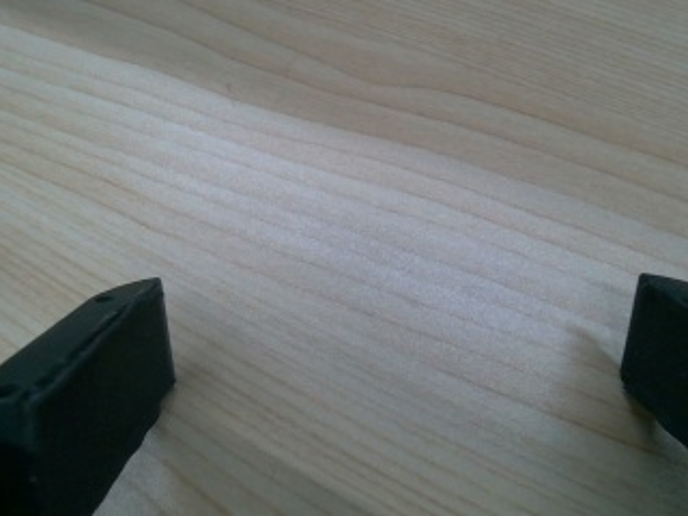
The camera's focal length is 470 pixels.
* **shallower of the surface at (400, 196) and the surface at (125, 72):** The surface at (400, 196).
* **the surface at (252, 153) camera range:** 12.3 centimeters.
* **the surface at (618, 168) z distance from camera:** 11.9 centimeters.
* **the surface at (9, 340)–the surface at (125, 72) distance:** 8.2 centimeters.
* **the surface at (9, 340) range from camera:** 10.2 centimeters.
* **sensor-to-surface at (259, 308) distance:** 10.4 centimeters.
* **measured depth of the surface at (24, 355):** 6.1 centimeters.
